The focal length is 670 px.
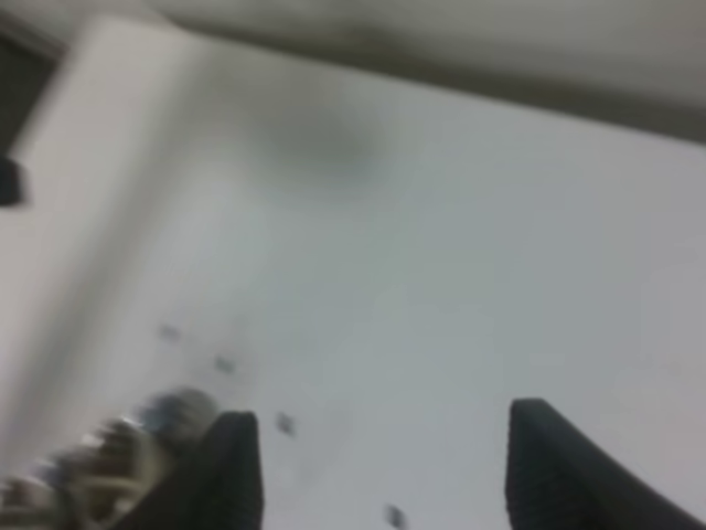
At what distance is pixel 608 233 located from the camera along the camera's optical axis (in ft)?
0.913

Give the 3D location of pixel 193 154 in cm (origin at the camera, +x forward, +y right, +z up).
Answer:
(49.5, -11.9, 8.3)

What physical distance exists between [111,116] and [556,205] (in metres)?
0.437

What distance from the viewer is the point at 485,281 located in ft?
1.005

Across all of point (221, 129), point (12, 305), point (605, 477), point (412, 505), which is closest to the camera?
point (605, 477)

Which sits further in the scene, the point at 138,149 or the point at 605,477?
the point at 138,149

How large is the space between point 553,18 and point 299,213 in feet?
0.567

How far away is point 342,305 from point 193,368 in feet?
0.389

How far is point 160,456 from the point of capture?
37.6 cm

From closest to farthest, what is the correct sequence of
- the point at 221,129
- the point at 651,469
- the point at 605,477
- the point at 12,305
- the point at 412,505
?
the point at 605,477 → the point at 651,469 → the point at 412,505 → the point at 221,129 → the point at 12,305

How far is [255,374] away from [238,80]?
22.6 centimetres

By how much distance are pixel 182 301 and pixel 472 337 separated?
220 mm

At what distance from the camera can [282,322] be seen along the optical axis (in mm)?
380

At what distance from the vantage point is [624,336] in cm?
26.1

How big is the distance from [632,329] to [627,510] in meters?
0.193

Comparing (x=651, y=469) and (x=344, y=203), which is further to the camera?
(x=344, y=203)

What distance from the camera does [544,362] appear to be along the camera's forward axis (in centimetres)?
27.6

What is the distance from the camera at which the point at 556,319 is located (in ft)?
0.918

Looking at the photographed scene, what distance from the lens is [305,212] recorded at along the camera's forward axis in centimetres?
39.9

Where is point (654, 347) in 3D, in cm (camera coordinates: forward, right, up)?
(25.3, 11.2, -3.0)

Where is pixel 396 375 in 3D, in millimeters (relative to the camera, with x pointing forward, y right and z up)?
(319, 20, -52)

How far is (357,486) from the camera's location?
1.025 feet
